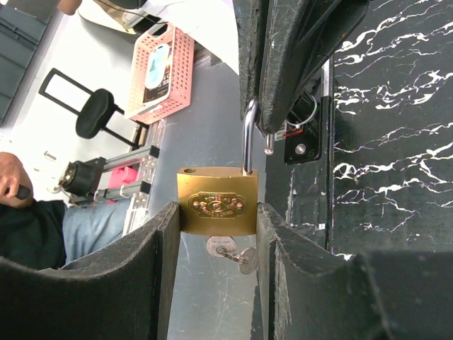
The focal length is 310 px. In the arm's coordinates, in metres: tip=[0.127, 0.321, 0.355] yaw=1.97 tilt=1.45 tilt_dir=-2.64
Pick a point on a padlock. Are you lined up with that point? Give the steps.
Padlock: pixel (218, 189)
Where the gripper would land if lowered straight down: (218, 209)
Gap right in the picture ≈ 0.009 m
Gap up in the picture ≈ 0.004 m
Picture right, in the arm's axes = (cos(yaw), sin(yaw)) = (cos(1.97), sin(1.97)) = (-0.389, 0.921)
Picture up, in the arm's axes = (-sin(yaw), cos(yaw)) = (-0.921, -0.389)
Move = gap right × picture right + gap up × picture up = 0.009 × (-0.389, 0.921) + 0.004 × (-0.921, -0.389) = (-0.007, 0.007) m
Target = tip + move = (0.127, 0.321) + (-0.007, 0.007) = (0.120, 0.328) m
Length of the move = √((-0.007)² + 0.007²) = 0.010 m
Lined up (within 0.02 m)? 0.010 < 0.02, so yes
